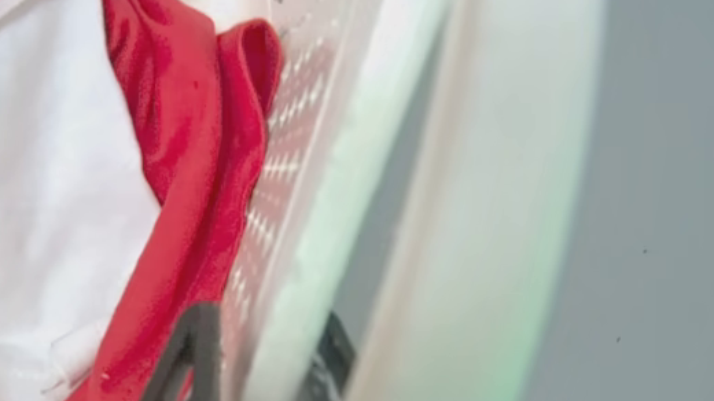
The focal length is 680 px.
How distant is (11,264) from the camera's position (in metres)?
0.200

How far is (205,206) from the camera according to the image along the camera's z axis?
8.34 inches

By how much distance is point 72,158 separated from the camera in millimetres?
207

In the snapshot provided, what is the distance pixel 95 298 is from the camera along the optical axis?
0.669 feet

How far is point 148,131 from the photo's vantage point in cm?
22.1

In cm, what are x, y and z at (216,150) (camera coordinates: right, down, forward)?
(-4.5, -1.6, 21.6)

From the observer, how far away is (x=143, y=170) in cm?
21.6

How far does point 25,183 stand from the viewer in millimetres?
203

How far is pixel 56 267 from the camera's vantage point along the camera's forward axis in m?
0.205

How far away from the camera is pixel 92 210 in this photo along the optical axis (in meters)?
0.208
